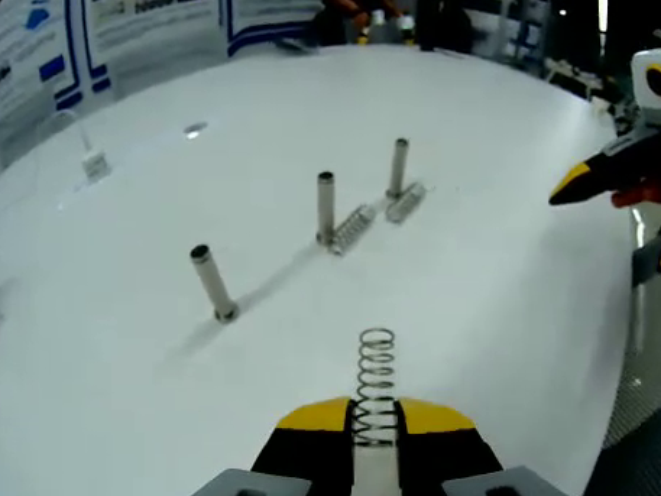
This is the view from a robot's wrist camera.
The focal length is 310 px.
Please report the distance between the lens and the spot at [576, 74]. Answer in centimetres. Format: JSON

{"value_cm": 327.0}

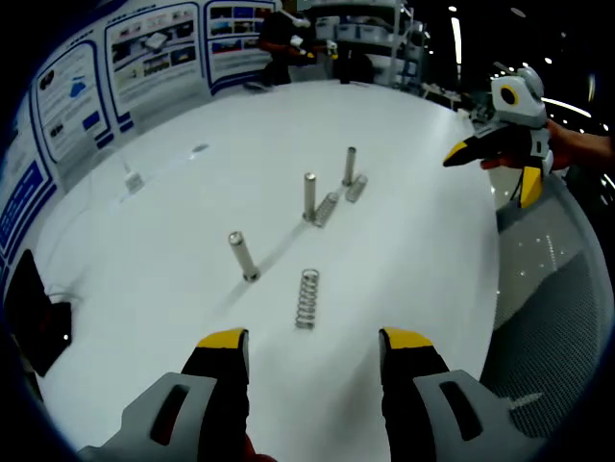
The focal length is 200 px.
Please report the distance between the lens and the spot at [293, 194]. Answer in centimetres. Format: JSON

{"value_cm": 26.6}

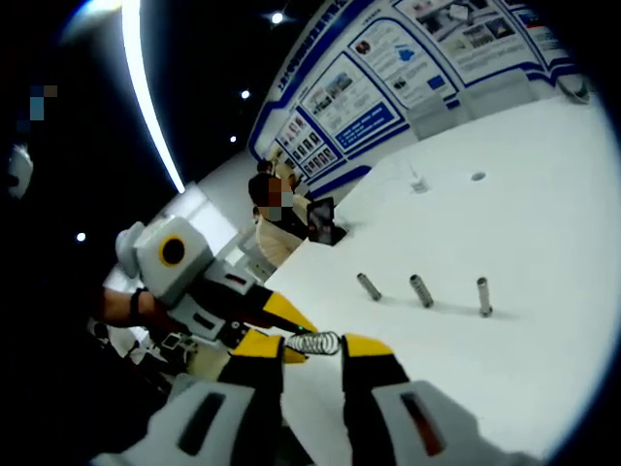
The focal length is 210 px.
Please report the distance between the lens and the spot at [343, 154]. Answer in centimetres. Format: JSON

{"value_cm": 280.4}

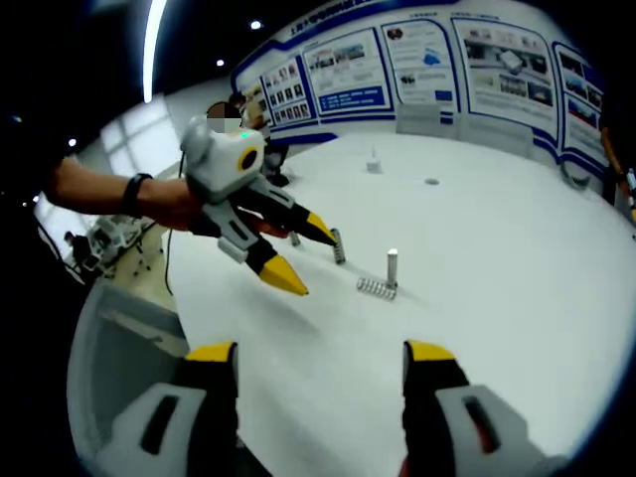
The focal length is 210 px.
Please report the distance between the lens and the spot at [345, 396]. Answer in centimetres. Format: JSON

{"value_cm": 16.1}

